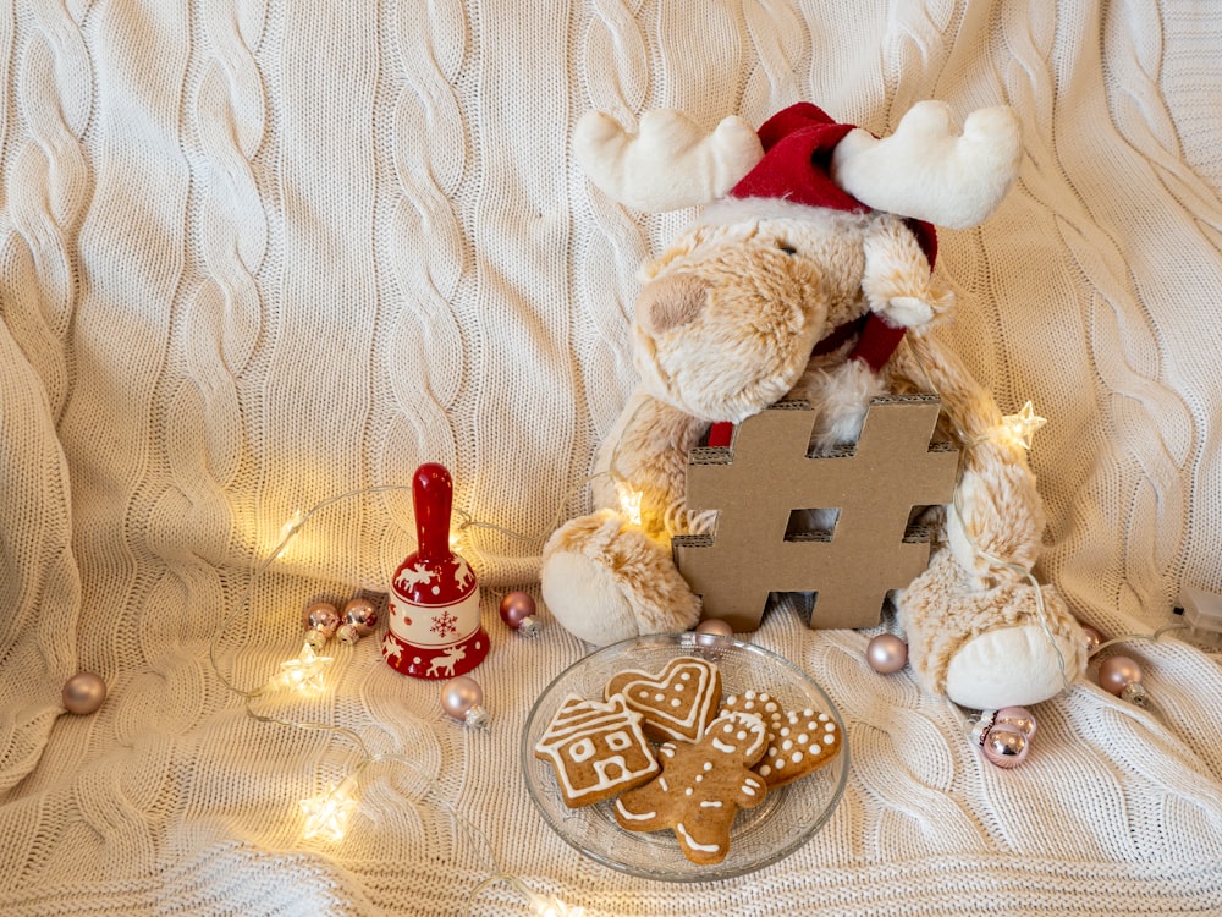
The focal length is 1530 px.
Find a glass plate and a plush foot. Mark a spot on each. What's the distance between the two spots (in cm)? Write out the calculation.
Glass plate: pixel (749, 825), depth ≈ 82.3 cm
Plush foot: pixel (987, 638), depth ≈ 89.1 cm
Offset in the image plane ≈ 17.2 cm
Depth offset = 89.1 - 82.3 = 6.8 cm
Straight-line distance = sqrt(offset in the image plane^2 + depth offset^2) = sqrt(17.2^2 + 6.8^2) = 18.5 cm
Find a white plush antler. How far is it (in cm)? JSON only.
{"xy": [664, 158], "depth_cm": 84.5}
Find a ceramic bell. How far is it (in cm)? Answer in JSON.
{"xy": [434, 593], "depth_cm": 91.1}
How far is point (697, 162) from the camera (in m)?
0.85
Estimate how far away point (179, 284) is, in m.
0.98
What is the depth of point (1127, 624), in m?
0.95
